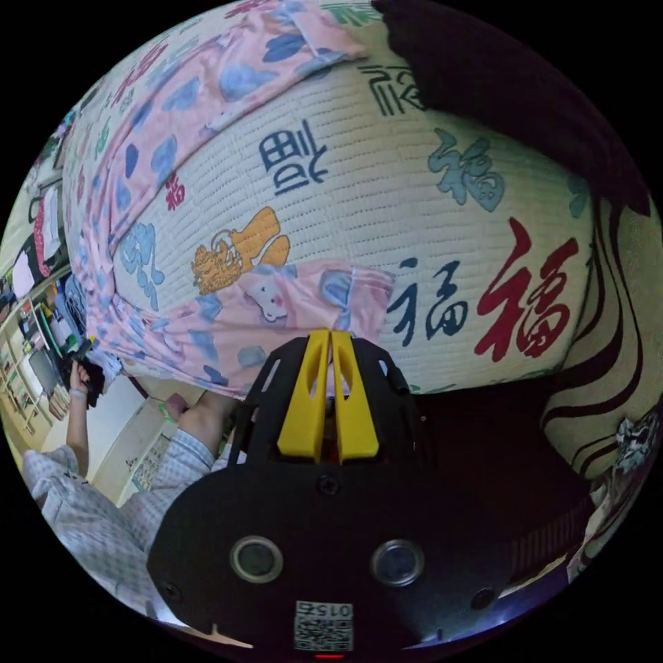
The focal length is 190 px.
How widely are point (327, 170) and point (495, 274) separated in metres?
0.18

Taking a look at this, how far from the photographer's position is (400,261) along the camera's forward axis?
16.0 centimetres

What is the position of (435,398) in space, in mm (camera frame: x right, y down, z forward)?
(192, 119, 329)

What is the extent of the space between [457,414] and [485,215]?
0.991ft

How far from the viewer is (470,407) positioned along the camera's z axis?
0.27 meters

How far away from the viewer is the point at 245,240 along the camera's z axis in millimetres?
168

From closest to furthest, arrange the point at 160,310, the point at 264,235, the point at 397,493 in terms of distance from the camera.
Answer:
the point at 397,493 < the point at 264,235 < the point at 160,310

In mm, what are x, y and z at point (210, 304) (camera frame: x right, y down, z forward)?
(-160, -40, 221)

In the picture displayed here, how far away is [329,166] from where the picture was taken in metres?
0.12

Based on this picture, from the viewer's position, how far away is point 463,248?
14.2cm

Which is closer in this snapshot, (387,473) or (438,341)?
(387,473)

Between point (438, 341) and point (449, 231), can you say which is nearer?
point (449, 231)

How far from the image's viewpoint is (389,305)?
18.6 cm

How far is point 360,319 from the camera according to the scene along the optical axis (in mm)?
198

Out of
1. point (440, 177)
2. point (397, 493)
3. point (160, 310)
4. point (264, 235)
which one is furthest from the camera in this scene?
point (160, 310)

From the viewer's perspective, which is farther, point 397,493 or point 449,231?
point 449,231

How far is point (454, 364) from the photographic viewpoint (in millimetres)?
212

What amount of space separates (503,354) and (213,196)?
14.97 inches

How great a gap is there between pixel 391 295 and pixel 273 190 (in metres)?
0.15

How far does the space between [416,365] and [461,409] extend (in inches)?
6.35

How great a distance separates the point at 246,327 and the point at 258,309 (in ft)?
0.12

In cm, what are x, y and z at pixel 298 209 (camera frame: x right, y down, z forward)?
(-3.1, -11.1, 14.8)

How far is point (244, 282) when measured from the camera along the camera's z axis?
19.5 centimetres
